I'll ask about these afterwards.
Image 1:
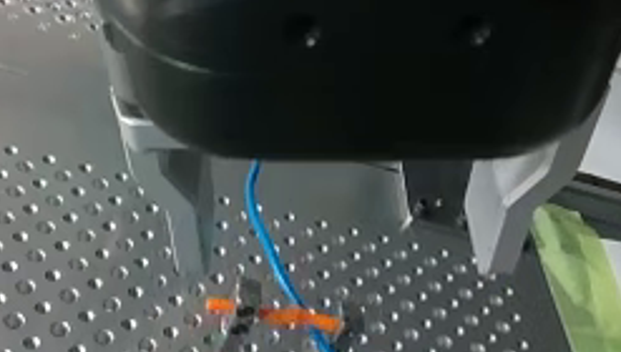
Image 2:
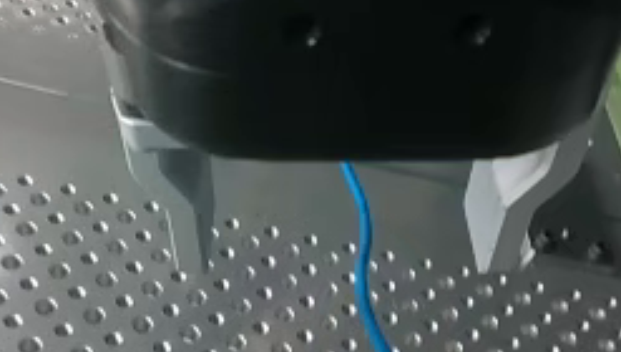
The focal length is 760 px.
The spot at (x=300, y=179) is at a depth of 408 millimetres.
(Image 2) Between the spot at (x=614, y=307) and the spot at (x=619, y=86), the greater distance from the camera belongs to the spot at (x=619, y=86).
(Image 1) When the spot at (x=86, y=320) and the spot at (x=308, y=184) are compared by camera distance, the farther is the spot at (x=308, y=184).
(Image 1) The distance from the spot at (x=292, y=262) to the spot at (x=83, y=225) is 114 millimetres.
